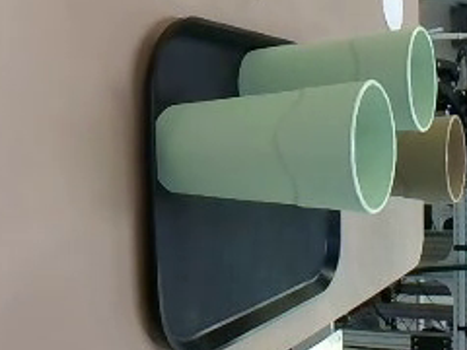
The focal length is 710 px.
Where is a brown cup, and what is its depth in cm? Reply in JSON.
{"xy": [429, 156], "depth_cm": 65.4}
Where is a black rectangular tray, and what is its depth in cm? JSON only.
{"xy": [234, 263], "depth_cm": 61.3}
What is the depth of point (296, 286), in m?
0.738
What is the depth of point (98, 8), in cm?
43.6
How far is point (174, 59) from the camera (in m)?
0.517
